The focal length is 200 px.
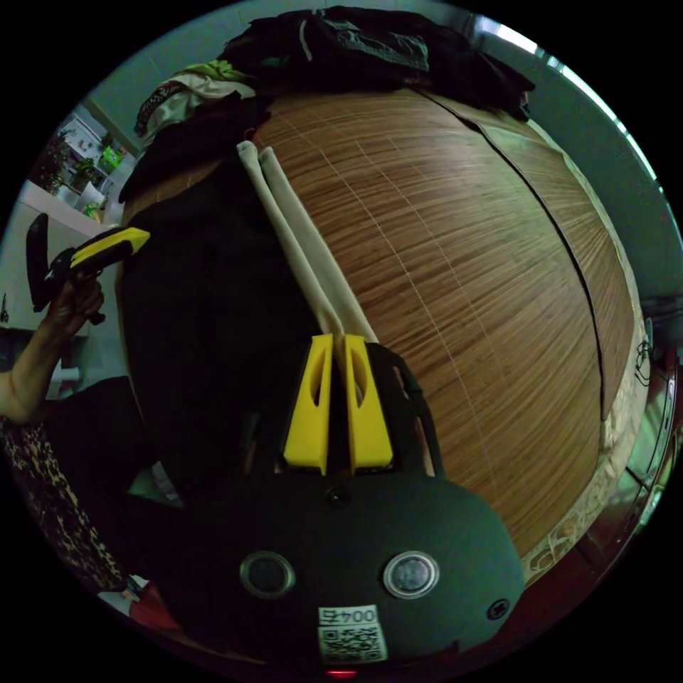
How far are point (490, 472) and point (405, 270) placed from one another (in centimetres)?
25.7

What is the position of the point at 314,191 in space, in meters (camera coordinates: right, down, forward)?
(-0.034, -0.178, 0.184)

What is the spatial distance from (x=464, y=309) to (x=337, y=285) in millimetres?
131

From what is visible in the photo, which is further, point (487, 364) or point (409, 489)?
point (487, 364)

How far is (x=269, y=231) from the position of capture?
0.556 ft

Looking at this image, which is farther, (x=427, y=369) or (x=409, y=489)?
(x=427, y=369)

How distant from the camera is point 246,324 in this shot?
165 mm

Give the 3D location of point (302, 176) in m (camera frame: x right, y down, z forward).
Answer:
(-0.051, -0.205, 0.184)

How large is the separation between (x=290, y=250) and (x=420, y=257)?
5.07 inches

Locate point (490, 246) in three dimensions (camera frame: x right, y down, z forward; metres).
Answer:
(0.178, -0.122, 0.183)

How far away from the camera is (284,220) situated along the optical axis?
16.6 cm

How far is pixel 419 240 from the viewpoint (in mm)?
183

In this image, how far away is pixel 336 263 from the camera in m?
0.181

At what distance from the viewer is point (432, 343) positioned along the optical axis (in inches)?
7.03

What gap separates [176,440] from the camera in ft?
0.509

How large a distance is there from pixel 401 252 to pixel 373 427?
175 mm

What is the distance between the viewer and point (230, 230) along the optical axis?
6.69 inches

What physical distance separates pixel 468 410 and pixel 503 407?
5.3 cm

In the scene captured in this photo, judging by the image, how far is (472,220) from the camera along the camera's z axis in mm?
184

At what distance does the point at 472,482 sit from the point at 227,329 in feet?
1.032
